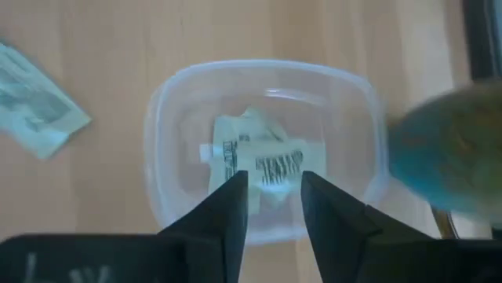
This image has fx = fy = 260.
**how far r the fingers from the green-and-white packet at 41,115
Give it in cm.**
About 13.5 centimetres

